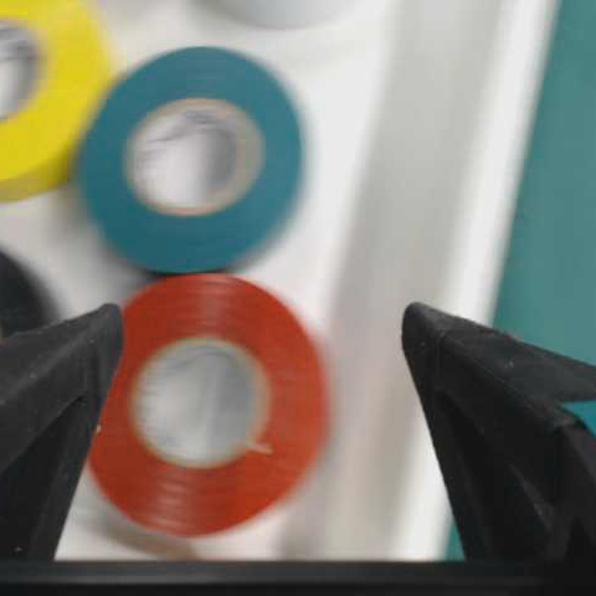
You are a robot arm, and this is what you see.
The teal roll at (214,90) — depth, in cm? No need to be exact. Format: JSON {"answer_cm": 24}
how wide would u say the teal roll at (214,90) is
I need it in cm. No need to be exact. Format: JSON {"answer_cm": 7}
